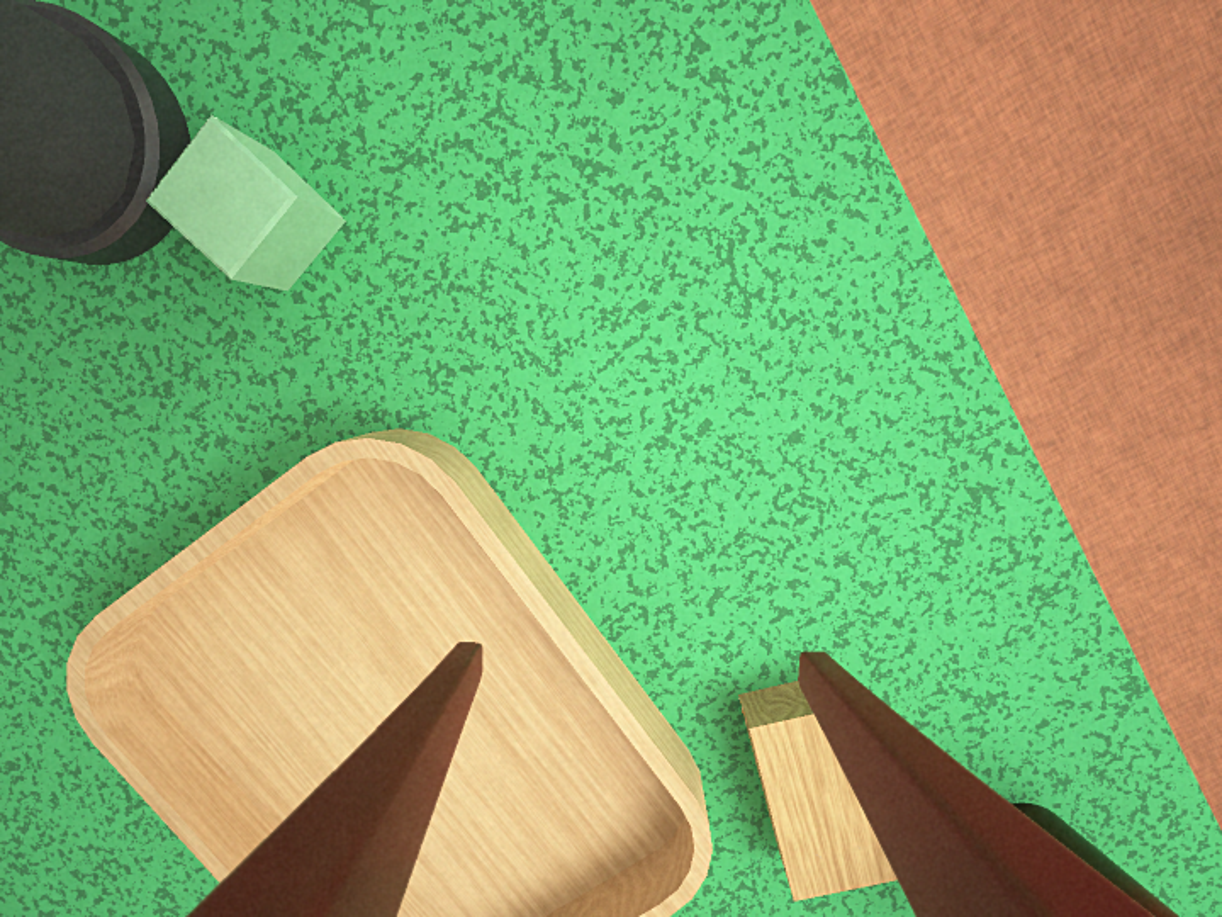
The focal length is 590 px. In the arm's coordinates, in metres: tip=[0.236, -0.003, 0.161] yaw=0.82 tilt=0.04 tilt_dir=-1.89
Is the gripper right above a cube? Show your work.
Cube: pixel (245, 208)
Spot straight below the gripper: (634, 512)
Offset right in the picture: about -0.138 m
Offset up in the picture: about 0.113 m
Picture right, in the arm's axes = (cos(yaw), sin(yaw)) = (cos(0.82), sin(0.82)) = (0.682, 0.731)
Picture up, in the arm's axes = (-sin(yaw), cos(yaw)) = (-0.731, 0.682)
Move = offset right * picture right + offset up * picture up = -0.138 * (0.682, 0.731) + 0.113 * (-0.731, 0.682) = (-0.177, -0.024) m
Target = tip + move = (0.236, -0.003) + (-0.177, -0.024) = (0.059, -0.027) m
Length of the move = sqrt((-0.177)^2 + (-0.024)^2) = 0.179 m
Lined up (within 0.02 m)? 0.179 >= 0.02, so no
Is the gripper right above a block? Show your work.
Block: pixel (810, 798)
Spot straight below the gripper: (634, 512)
Offset right in the picture: about 0.078 m
Offset up in the picture: about -0.114 m
Picture right, in the arm's axes = (cos(yaw), sin(yaw)) = (cos(0.82), sin(0.82)) = (0.682, 0.731)
Picture up, in the arm's axes = (-sin(yaw), cos(yaw)) = (-0.731, 0.682)
Move = offset right * picture right + offset up * picture up = 0.078 * (0.682, 0.731) + (-0.114) * (-0.731, 0.682) = (0.137, -0.021) m
Target = tip + move = (0.236, -0.003) + (0.137, -0.021) = (0.373, -0.024) m
Length of the move = sqrt(0.137^2 + (-0.021)^2) = 0.139 m
Lined up (within 0.02 m)? 0.139 >= 0.02, so no
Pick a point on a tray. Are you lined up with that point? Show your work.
Tray: pixel (350, 644)
Spot straight below the gripper: (634, 512)
Offset right in the picture: about -0.127 m
Offset up in the picture: about -0.065 m
Picture right, in the arm's axes = (cos(yaw), sin(yaw)) = (cos(0.82), sin(0.82)) = (0.682, 0.731)
Picture up, in the arm's axes = (-sin(yaw), cos(yaw)) = (-0.731, 0.682)
Move = offset right * picture right + offset up * picture up = -0.127 * (0.682, 0.731) + (-0.065) * (-0.731, 0.682) = (-0.039, -0.137) m
Target = tip + move = (0.236, -0.003) + (-0.039, -0.137) = (0.197, -0.140) m
Length of the move = sqrt((-0.039)^2 + (-0.137)^2) = 0.142 m
Lined up (within 0.02 m)? 0.142 >= 0.02, so no
